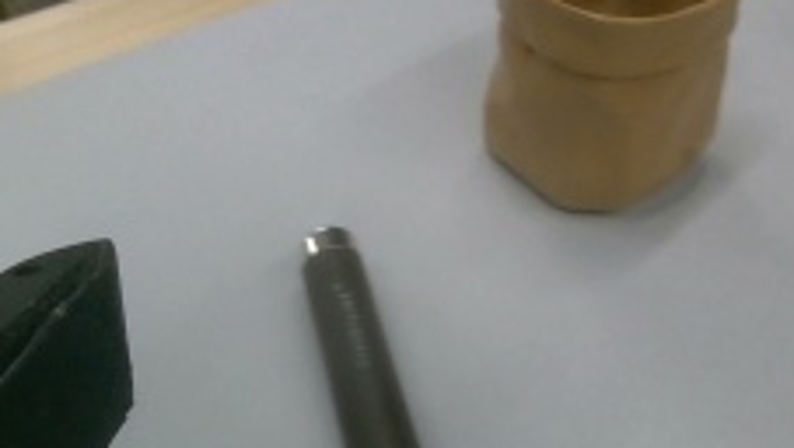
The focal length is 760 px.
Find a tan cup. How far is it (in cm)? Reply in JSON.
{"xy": [606, 75], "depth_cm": 22.4}
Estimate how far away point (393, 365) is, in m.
0.21
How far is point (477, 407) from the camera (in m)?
0.21
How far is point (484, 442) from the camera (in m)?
0.20
